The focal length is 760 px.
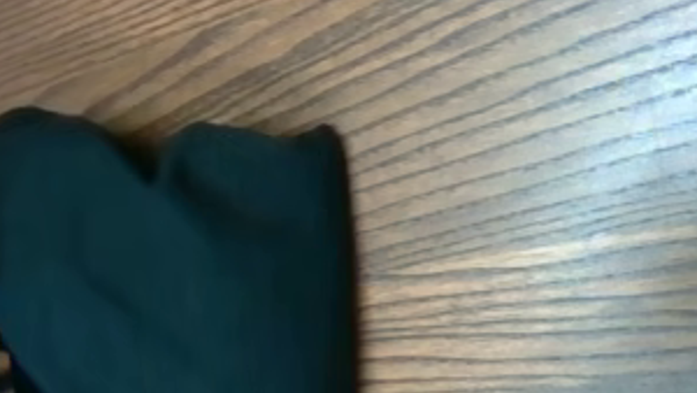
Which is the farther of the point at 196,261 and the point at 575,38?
the point at 196,261

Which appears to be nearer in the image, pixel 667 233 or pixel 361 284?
pixel 667 233

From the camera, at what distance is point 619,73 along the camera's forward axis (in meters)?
0.262

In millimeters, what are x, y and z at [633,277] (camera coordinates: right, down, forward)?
(103, 29, 263)

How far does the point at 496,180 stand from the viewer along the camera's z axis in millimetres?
286

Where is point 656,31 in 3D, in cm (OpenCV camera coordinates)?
(10.6, -5.7, 25.5)

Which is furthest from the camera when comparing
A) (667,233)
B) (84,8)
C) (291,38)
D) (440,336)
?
(84,8)

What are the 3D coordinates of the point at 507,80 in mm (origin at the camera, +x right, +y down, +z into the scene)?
(60, -43, 281)

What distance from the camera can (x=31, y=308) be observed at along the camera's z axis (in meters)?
0.347

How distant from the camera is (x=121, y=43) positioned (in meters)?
0.371

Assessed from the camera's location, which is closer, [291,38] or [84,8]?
[291,38]

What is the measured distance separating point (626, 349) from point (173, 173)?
19.4cm

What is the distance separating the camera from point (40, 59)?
0.398 m

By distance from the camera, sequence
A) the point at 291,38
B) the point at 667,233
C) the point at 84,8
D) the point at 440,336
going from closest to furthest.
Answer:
the point at 667,233
the point at 440,336
the point at 291,38
the point at 84,8

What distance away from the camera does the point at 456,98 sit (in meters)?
0.292

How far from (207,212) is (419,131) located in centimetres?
9.2

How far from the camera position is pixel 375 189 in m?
0.312

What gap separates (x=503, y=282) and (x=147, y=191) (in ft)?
0.493

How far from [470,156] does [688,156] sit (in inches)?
3.16

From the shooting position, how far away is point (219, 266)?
30.7cm

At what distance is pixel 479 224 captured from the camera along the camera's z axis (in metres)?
0.290

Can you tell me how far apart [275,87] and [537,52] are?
0.377 feet

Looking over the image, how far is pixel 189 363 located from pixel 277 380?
0.132ft
